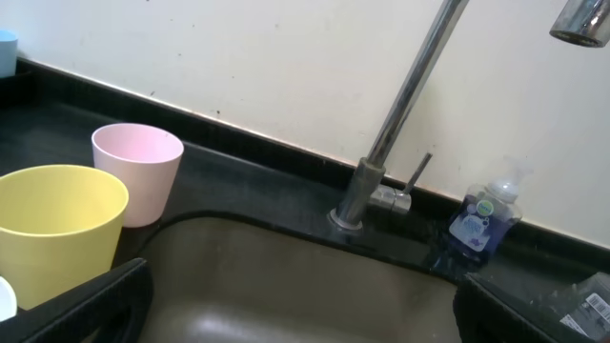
[request] how far away is the spot at [577, 201] from the camera in this shot
Give it in mm.
[reply] around 532 millimeters
[request] Could you estimate how far the spot at [525, 101] is from the camera in mm?
[reply] around 457 millimeters
[request] Looking at this photo, would you say the spot at [31, 250] is nearer to the camera than the spot at [260, 328]? (yes/no)
[reply] yes
